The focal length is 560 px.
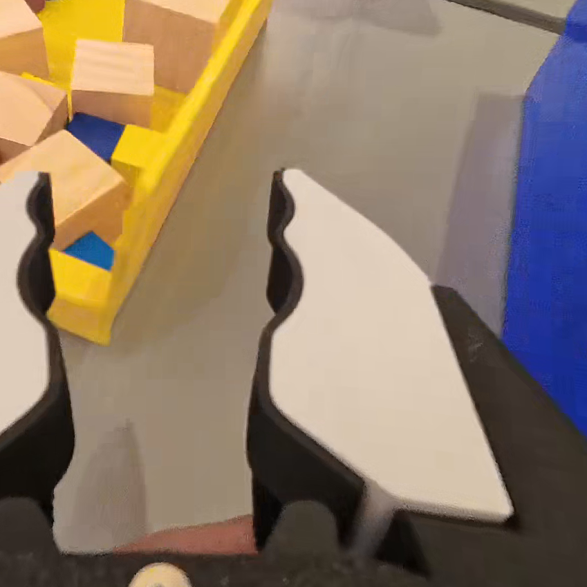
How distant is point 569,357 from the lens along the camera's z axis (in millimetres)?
206

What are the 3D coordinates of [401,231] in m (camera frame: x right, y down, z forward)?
(0.051, -0.033, 0.297)

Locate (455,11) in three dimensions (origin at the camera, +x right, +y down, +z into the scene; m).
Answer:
(0.117, -0.212, 0.427)

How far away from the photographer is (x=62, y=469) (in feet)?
0.249

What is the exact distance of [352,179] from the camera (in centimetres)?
30.6

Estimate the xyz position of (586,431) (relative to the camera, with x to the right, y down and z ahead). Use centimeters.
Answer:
(7.6, 3.5, 18.2)

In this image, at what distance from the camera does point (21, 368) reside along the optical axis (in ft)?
0.234

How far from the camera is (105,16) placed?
32.6 centimetres

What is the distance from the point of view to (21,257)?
0.287 feet

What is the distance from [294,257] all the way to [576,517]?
0.164 ft

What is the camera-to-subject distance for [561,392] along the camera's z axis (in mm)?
204

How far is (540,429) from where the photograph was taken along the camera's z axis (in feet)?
0.265

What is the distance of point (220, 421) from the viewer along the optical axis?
0.719ft
